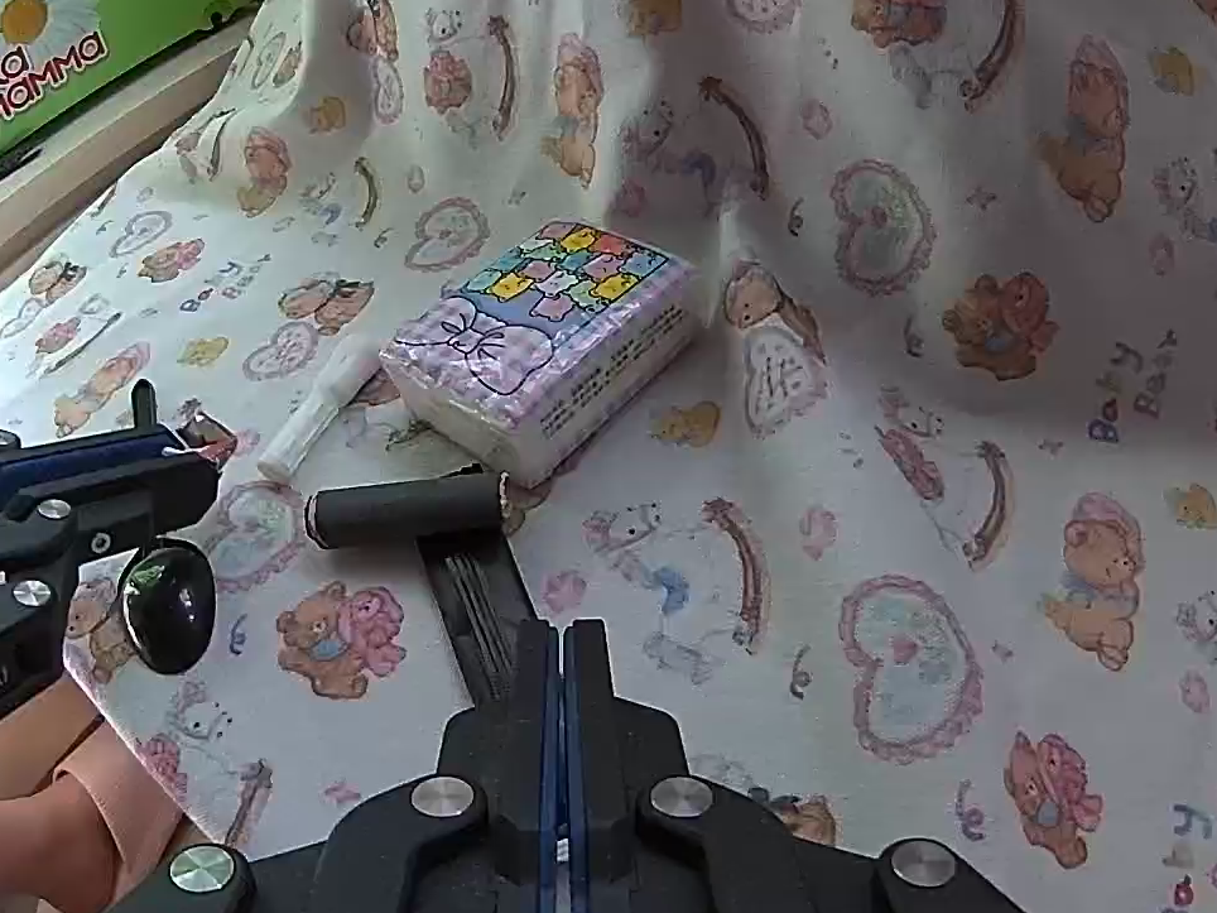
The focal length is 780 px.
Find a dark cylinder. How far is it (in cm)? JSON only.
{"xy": [403, 510], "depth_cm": 17.8}
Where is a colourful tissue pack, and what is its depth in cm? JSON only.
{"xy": [529, 351], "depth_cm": 18.3}
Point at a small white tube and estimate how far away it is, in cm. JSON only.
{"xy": [354, 363], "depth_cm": 22.1}
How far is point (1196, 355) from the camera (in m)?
0.16
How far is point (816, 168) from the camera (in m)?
0.20
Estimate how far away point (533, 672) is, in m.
0.10
